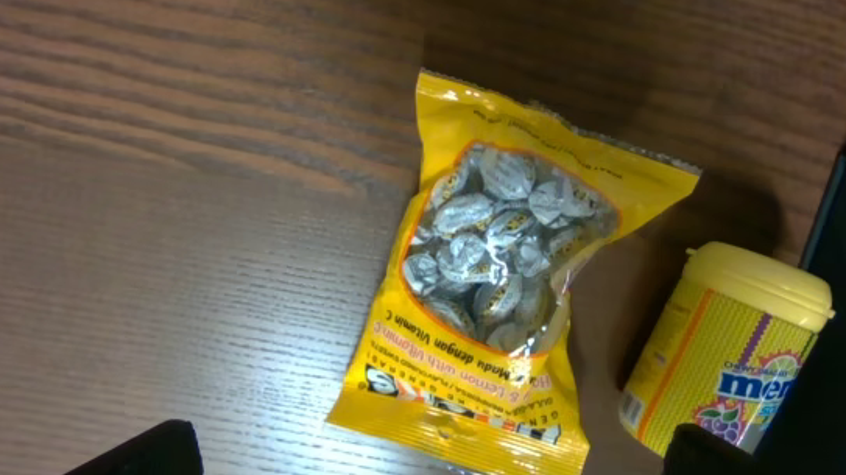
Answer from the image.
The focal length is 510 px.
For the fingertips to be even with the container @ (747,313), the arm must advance 0.099m.
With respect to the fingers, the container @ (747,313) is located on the right.
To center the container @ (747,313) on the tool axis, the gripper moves 0.125m to the right and 0.030m down.
